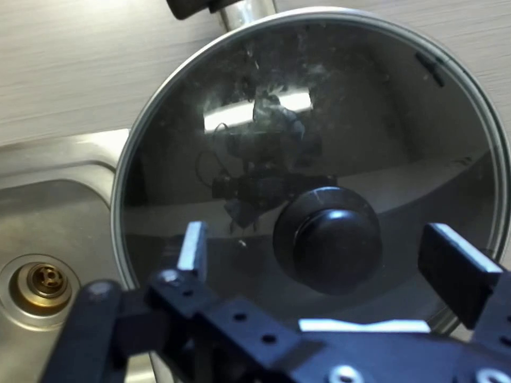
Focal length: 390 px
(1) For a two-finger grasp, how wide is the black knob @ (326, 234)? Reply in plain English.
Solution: A gripper closing on the black knob @ (326, 234) needs an opening of about 5.7 centimeters.
